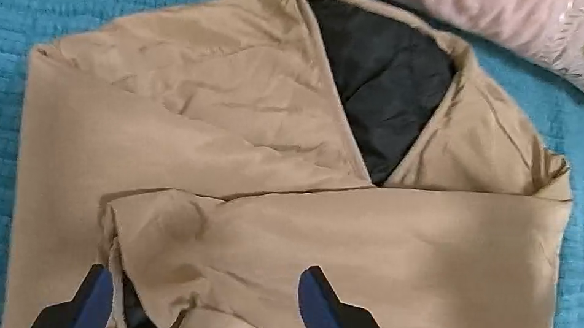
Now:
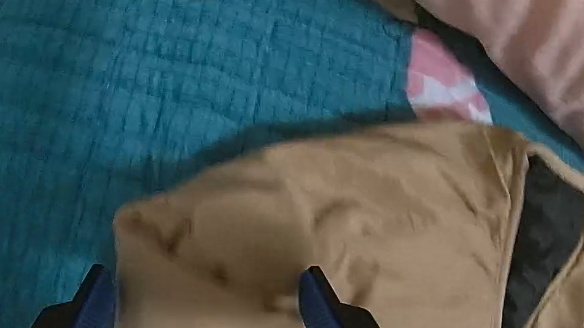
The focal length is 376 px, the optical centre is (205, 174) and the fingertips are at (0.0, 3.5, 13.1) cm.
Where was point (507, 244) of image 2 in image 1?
[321, 62]
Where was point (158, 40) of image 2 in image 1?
out of view
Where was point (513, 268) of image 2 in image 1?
[340, 86]
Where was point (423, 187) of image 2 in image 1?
[223, 29]
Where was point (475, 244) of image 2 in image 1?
[290, 66]
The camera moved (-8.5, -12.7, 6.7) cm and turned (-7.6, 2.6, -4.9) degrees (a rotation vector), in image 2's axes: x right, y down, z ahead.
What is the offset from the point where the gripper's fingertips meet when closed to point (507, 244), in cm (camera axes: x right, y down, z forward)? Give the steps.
Match in image 1: (321, 62)
Lens distortion: too large to triangulate
Estimated depth: about 14.4 cm
Right of the camera: about 15.5 cm
Down from the camera: about 3.6 cm
From the fingertips = (right, down, depth) - fingertips = (15.5, 3.6, 14.4) - (0.0, 3.5, 13.1) = (15.5, 0.1, 1.3) cm
Between the fingers? no
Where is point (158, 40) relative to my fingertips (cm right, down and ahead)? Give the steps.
Match in image 1: out of view, so can't triangulate
Estimated depth: about 15.9 cm
Right of the camera: about -2.1 cm
Down from the camera: about -5.9 cm
From the fingertips = (right, down, depth) - fingertips = (-2.1, -5.9, 15.9) - (0.0, 3.5, 13.1) = (-2.1, -9.4, 2.8) cm
Between the fingers? no
